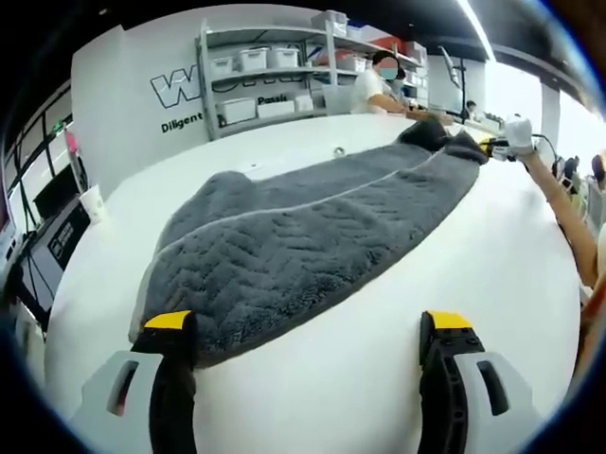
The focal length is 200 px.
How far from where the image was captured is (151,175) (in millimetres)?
518

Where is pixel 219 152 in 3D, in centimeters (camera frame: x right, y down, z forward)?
(-27.2, -23.3, 55.4)

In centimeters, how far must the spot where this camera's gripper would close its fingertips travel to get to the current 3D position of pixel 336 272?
3.3

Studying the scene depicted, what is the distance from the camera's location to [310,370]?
9.3cm

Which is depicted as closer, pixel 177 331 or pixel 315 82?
pixel 177 331

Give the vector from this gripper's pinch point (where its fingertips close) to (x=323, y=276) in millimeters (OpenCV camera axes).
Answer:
(14, -16, 12)

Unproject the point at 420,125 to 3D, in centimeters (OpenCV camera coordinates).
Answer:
(28.2, -25.2, 39.0)

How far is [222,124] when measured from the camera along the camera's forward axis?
1.859 m

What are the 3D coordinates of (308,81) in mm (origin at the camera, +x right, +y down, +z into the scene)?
(23, -2145, 2397)

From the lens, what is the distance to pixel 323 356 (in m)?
0.100

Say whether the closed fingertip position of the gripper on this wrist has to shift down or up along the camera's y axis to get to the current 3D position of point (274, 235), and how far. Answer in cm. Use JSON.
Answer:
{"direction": "up", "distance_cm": 4.3}

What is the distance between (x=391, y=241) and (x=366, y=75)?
1628mm

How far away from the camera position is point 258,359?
0.100 metres

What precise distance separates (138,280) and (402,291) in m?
0.250

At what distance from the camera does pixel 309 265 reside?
147 millimetres

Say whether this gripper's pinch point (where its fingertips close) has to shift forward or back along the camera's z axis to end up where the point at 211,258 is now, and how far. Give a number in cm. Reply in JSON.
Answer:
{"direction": "forward", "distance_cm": 2.2}

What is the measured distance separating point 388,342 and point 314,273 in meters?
0.070

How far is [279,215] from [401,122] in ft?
3.280

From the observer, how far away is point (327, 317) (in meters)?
0.122

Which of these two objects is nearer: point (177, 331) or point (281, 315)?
point (177, 331)

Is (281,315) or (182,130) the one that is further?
(182,130)

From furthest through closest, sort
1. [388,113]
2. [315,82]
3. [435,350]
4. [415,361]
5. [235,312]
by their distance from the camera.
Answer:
1. [315,82]
2. [388,113]
3. [235,312]
4. [415,361]
5. [435,350]

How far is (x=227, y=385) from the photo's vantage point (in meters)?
0.084

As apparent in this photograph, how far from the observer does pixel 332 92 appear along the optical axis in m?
1.483

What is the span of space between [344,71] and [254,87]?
1200 mm

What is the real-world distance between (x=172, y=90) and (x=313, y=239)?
265.7 cm

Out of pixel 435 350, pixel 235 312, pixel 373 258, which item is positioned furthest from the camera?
pixel 373 258
